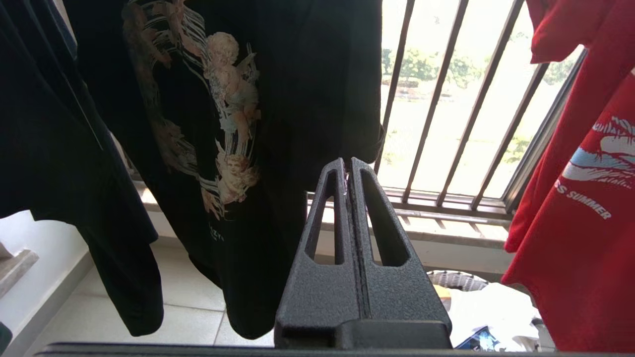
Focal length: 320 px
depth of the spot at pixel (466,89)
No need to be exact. 101 centimetres
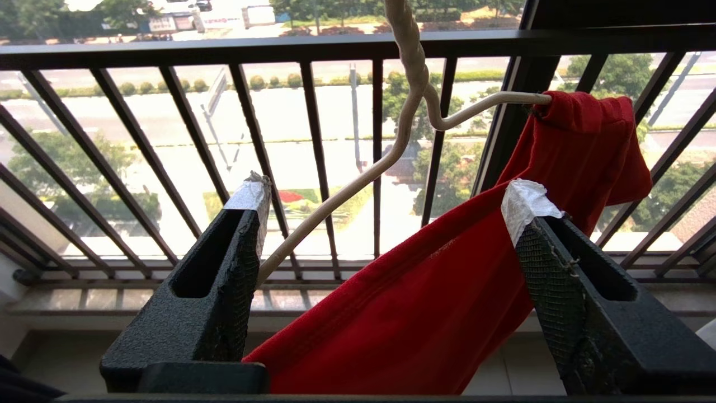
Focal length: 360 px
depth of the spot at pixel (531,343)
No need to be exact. 131 centimetres
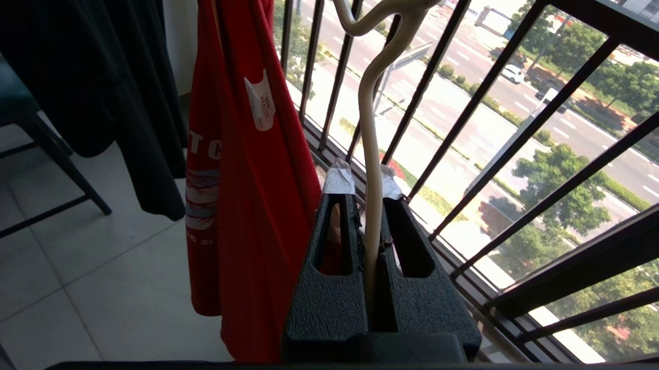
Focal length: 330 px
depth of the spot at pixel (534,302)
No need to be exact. 93 centimetres
